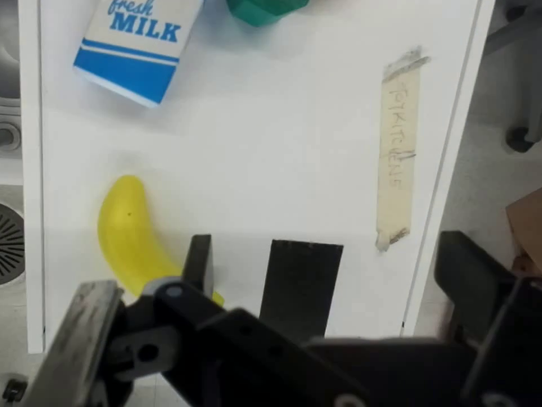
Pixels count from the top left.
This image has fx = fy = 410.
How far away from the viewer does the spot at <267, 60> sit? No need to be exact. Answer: 238 millimetres.
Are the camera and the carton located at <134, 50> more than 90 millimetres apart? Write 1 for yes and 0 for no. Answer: 1
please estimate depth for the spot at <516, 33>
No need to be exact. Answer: 1090 millimetres.
